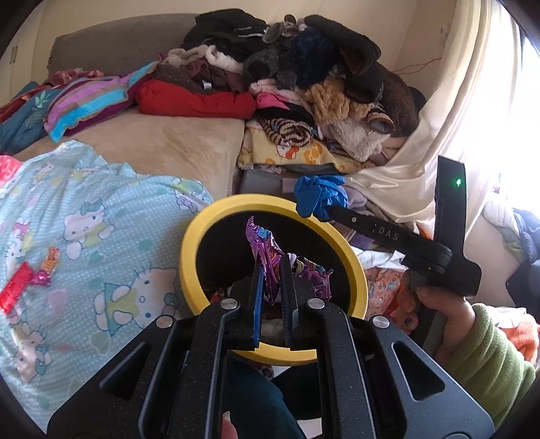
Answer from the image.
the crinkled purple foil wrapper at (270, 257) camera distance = 11.8 centimeters
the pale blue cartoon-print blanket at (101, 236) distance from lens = 23.3 centimeters
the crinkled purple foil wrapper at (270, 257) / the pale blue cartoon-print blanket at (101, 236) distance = 27.5 centimeters
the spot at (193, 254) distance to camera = 23.0 centimeters
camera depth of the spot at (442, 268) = 11.2 centimeters
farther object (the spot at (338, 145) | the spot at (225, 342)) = the spot at (338, 145)
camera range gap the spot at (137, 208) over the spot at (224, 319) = 21.9 centimeters
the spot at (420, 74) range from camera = 81.6 centimeters
